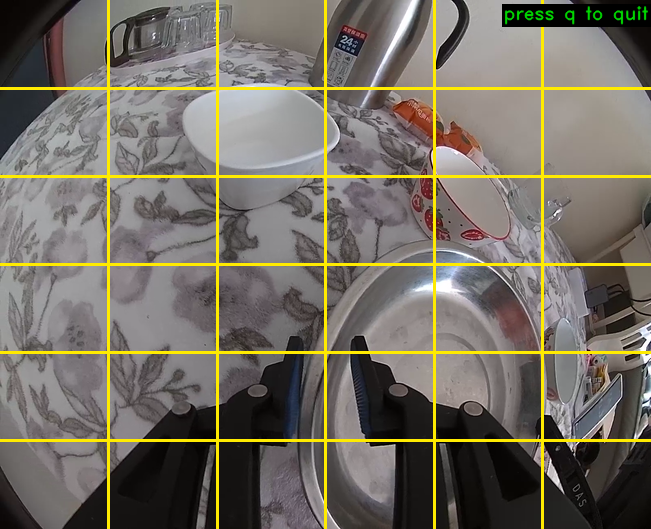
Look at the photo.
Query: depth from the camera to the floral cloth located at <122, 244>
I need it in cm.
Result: 14.4 cm
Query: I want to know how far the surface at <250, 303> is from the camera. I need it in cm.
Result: 16.2 cm
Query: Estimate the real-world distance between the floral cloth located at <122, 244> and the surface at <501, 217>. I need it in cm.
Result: 35.1 cm
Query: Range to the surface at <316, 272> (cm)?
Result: 18.5 cm
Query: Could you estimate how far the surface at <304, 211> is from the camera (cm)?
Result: 20.1 cm
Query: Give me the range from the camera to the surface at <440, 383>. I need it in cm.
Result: 15.7 cm
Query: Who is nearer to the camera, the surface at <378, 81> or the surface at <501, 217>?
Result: The surface at <501, 217>
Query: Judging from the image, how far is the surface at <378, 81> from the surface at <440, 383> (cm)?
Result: 36.0 cm
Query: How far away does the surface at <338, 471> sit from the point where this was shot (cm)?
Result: 11.3 cm
